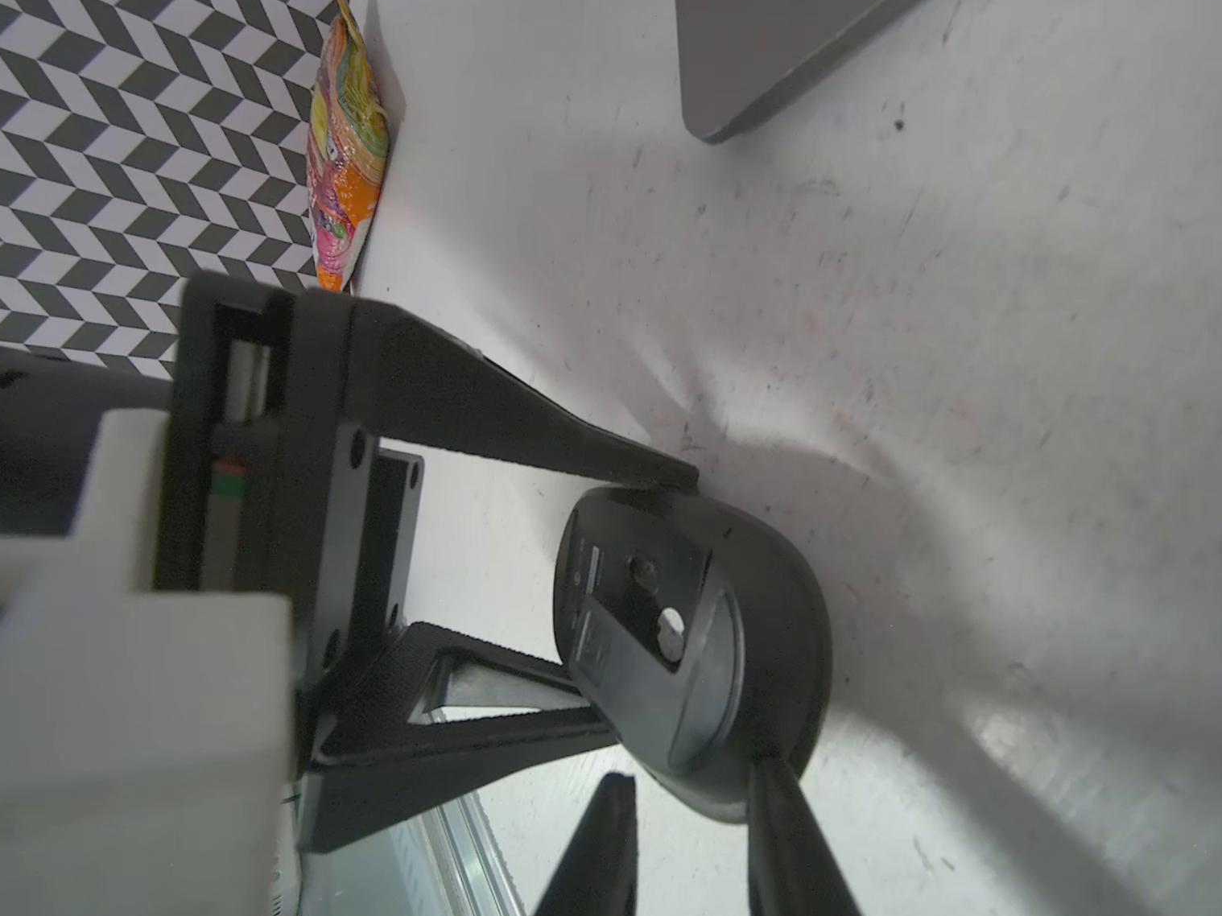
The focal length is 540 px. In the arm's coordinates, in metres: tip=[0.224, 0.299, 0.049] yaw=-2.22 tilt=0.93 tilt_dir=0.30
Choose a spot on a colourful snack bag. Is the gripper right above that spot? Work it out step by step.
Colourful snack bag: at (351, 143)
Going straight down, the gripper lands at: (711, 754)
Offset right in the picture ~ -0.282 m
Offset up in the picture ~ 0.236 m
Picture right, in the arm's axes = (cos(yaw), sin(yaw)) = (cos(-2.22), sin(-2.22)) = (-0.605, -0.797)
Picture up, in the arm's axes = (-sin(yaw), cos(yaw)) = (0.797, -0.605)
Move = offset right * picture right + offset up * picture up = -0.282 * (-0.605, -0.797) + 0.236 * (0.797, -0.605) = (0.359, 0.082) m
New position = tip + move = (0.224, 0.299) + (0.359, 0.082) = (0.583, 0.381) m
Distance to move = sqrt(0.359**2 + 0.082**2) = 0.368 m
Lined up (within 0.02 m)? 0.368 >= 0.02, so no
